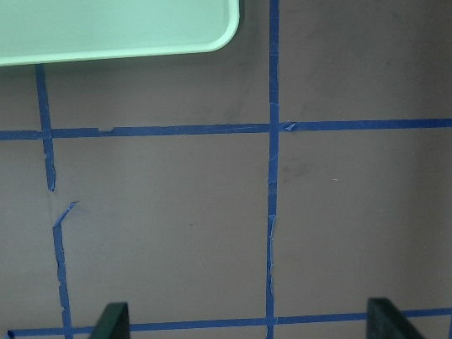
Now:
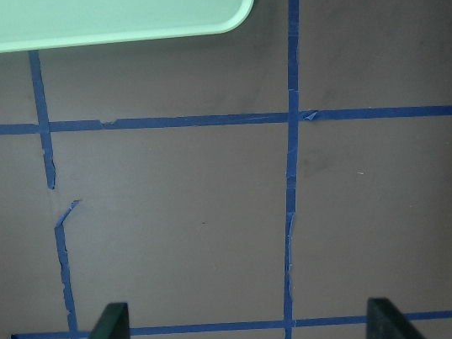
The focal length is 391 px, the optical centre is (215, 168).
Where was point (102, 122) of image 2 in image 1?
[100, 130]
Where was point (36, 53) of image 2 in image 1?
[41, 66]
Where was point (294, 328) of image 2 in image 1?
[275, 325]
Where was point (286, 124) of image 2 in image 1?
[268, 133]
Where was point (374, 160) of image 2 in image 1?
[347, 167]
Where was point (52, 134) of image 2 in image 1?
[54, 140]
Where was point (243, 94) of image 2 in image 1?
[229, 106]
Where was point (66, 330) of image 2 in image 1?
[61, 326]
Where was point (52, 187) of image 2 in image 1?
[52, 189]
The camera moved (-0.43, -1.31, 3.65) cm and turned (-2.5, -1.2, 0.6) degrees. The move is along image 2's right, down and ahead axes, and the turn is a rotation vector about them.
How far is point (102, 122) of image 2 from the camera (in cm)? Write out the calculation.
Match in image 1: (100, 130)
Lens distortion: small
Without the rotation = (100, 130) rotated by (2.5, 1.2, -0.6) degrees = (108, 114)
Shift in y = 114 - 122 = -8 px, too small to triangulate
Depth by eye ≈ 37.7 cm
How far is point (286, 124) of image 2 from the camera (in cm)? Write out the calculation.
Match in image 1: (268, 133)
Lens distortion: small
Without the rotation = (268, 133) rotated by (2.5, 1.2, -0.6) degrees = (276, 115)
Shift in x = 276 - 286 = -10 px
Pixels from centre = 276 - 215 = 61 px
Depth = (focal length × move right - pixels from centre × move ahead) / shift = (391 × (-0.43) - 61 × 3.65) / (-10) = (-168.13 - 222.65) / (-10) = -390.78 / (-10) = 39.1 cm
